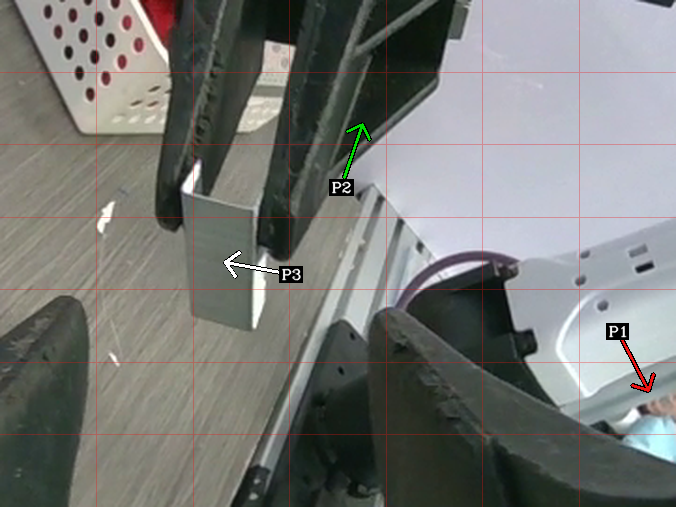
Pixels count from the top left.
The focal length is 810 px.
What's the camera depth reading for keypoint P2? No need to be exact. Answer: ~17 cm
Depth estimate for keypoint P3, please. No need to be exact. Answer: ~14 cm
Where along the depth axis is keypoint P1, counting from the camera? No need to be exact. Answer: ~41 cm
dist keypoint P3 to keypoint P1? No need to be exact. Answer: ~33 cm
